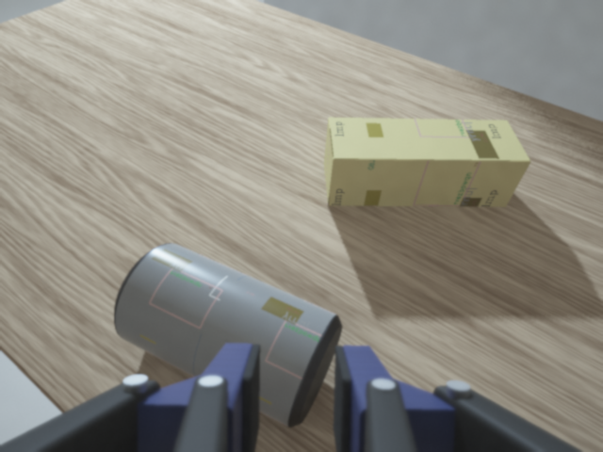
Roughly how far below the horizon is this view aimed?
49 deg
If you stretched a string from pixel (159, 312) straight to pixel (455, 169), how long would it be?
0.249 meters
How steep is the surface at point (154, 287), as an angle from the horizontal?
18 deg
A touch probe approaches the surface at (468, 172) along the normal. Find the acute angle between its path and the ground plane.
0 deg
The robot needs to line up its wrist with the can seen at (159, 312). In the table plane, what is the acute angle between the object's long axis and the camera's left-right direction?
26 deg
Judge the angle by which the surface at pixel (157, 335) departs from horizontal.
60 deg
